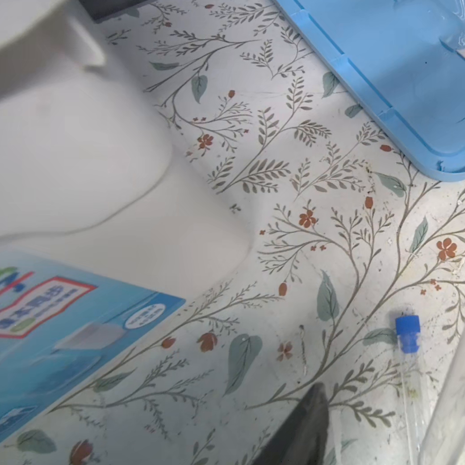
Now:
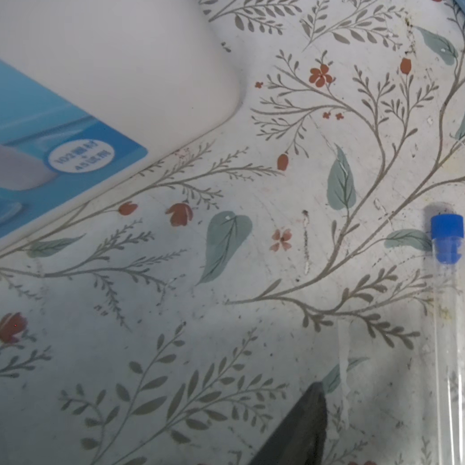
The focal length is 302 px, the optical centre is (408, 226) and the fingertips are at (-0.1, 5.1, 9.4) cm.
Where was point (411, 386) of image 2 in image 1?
[391, 458]
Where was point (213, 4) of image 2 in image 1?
[226, 176]
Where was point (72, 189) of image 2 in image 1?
[134, 338]
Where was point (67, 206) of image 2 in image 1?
[127, 350]
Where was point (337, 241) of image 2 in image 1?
[327, 346]
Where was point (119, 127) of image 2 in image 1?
[170, 292]
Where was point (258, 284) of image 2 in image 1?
[269, 389]
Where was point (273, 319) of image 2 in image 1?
[281, 416]
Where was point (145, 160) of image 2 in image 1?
[183, 305]
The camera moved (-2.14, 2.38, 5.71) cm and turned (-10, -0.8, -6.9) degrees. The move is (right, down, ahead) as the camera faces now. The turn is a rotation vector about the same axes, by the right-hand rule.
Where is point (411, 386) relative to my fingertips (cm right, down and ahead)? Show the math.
Same point in image 1: (391, 458)
Lens distortion: small
Without the rotation = (391, 458) rotated by (10, 0.8, 6.9) degrees = (375, 380)
Disparity in x = 375 - 411 = -36 px
Pixels from centre = 375 - 408 = -33 px
Depth = (focal length * move right - pixels from centre * move ahead) / disparity = (302 * (-2.14) - (-33) * 5.71) / (-36) = (-646.28 - (-188.43)) / (-36) = -457.85 / (-36) = 12.7 cm
Right of the camera ~ 0.1 cm
Down from the camera ~ 6.3 cm
From the fingertips = (right, down, depth) - fingertips = (0.1, 6.3, 12.7) - (-0.1, 5.1, 9.4) = (0.2, 1.2, 3.3) cm
Would the fingertips close on that exact spot? no
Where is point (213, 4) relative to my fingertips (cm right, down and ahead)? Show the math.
Same point in image 1: (226, 176)
Lens distortion: small, but non-square pixels can throw off triangulation
Depth by eye ~ 17.1 cm
Right of the camera ~ -11.1 cm
Down from the camera ~ -11.8 cm
From the fingertips = (right, down, depth) - fingertips = (-11.1, -11.8, 17.1) - (-0.1, 5.1, 9.4) = (-11.0, -16.9, 7.7) cm
Would the fingertips close on that exact spot? no
